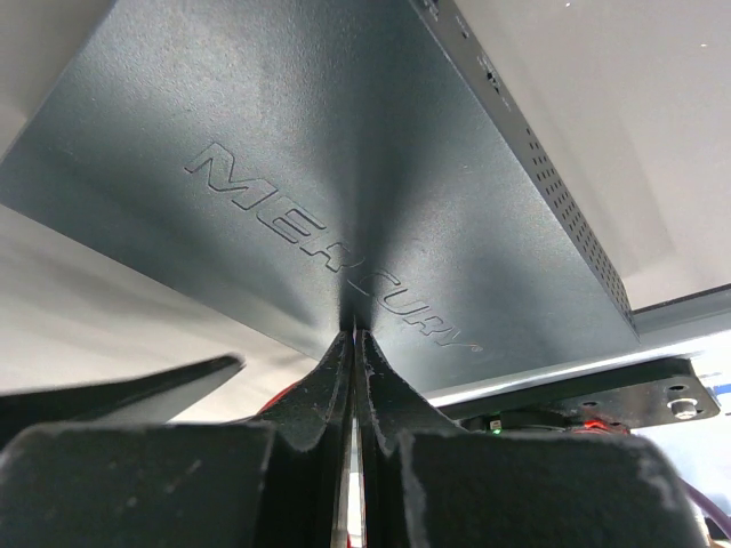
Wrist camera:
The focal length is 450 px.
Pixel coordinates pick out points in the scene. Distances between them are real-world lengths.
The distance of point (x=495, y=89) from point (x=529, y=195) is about 0.022 m.
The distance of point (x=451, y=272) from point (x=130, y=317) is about 0.153 m.
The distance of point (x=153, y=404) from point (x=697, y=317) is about 0.231 m.
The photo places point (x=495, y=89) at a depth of 0.085 m.
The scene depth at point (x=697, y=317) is 0.192 m.
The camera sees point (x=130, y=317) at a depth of 0.199 m.
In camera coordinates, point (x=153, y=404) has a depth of 0.176 m.
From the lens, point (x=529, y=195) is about 0.091 m away.
